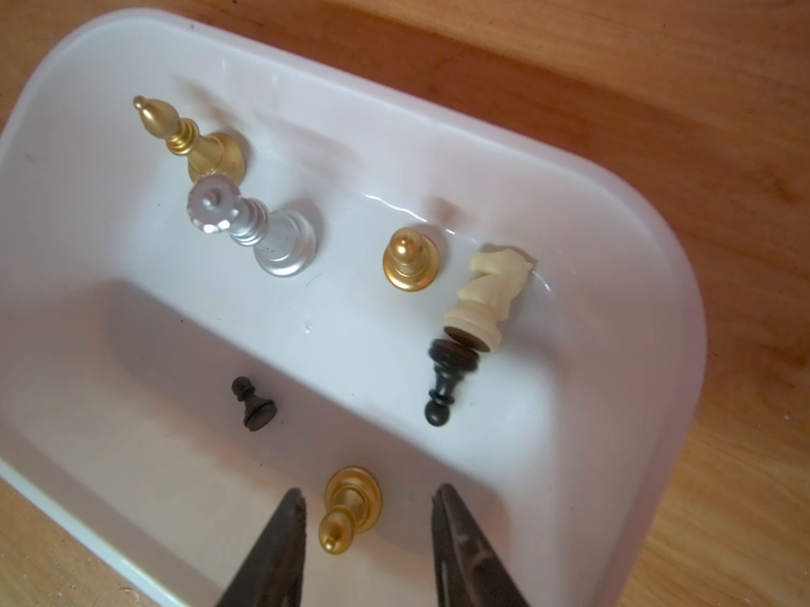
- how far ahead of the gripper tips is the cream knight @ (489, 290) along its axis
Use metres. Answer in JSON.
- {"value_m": 0.075}
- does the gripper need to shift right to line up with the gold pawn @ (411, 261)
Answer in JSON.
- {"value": true}
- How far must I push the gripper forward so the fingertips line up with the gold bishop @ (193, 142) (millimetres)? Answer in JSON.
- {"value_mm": 115}
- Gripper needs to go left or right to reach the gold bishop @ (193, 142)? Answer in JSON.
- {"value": "left"}
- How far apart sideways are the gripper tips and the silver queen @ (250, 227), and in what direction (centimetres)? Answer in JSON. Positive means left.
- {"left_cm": 4.6}
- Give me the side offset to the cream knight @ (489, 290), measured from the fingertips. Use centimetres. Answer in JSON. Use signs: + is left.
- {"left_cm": -4.7}
